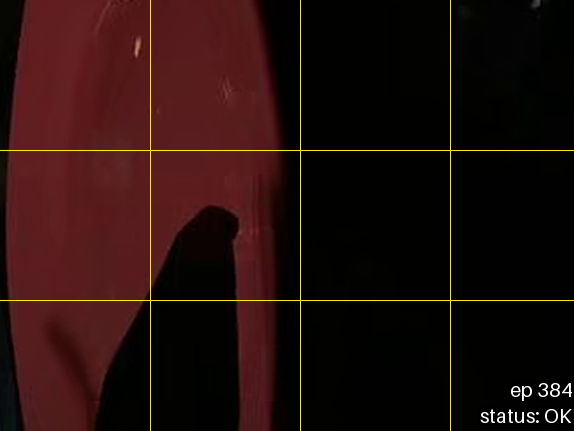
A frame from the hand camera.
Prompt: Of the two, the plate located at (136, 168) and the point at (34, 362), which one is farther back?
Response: The point at (34, 362) sits farther back.

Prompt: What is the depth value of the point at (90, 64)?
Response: 0.221 m, roughly.

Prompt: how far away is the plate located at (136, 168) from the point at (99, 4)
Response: It comes to 0.054 m.

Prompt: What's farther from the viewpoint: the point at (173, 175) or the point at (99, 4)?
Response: The point at (99, 4) is deeper.

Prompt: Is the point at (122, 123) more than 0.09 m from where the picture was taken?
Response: yes

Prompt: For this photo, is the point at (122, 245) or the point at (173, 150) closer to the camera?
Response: The point at (173, 150).

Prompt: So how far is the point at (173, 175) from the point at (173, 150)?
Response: Roughly 0.006 m.

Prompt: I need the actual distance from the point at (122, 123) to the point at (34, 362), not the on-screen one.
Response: The distance is about 0.106 m.

